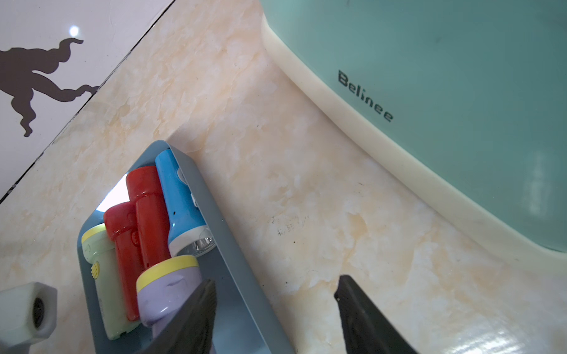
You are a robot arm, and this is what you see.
What's the depth of the pale green flashlight located at (x=105, y=291) in this frame? Report lengths in centimetres. Return JSON.
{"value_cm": 23.7}
Which is nearer to us in this shot, the spot at pixel (x=94, y=29) or the spot at pixel (x=171, y=284)? Return JSON.
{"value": "spot at pixel (x=171, y=284)"}
From the camera, how far is the spot at pixel (x=292, y=132)? Report lengths in centimetres. Return JSON.
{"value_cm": 22.6}
Which is farther from the spot the photo was taken from, the spot at pixel (x=469, y=270) or the spot at pixel (x=231, y=121)? Return JSON.
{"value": "spot at pixel (x=231, y=121)"}
Can you estimate how far the spot at pixel (x=292, y=132) is from the pale green flashlight located at (x=105, y=291)? Report lengths in centimetres. Return JSON.
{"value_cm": 27.4}
So which is further, the spot at pixel (x=138, y=291) or the spot at pixel (x=524, y=164)? Return JSON.
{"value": "spot at pixel (x=138, y=291)"}
How far off is the spot at pixel (x=94, y=29) from the spot at pixel (x=138, y=291)? Report lengths in centimetres. Return JSON.
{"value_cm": 46.3}
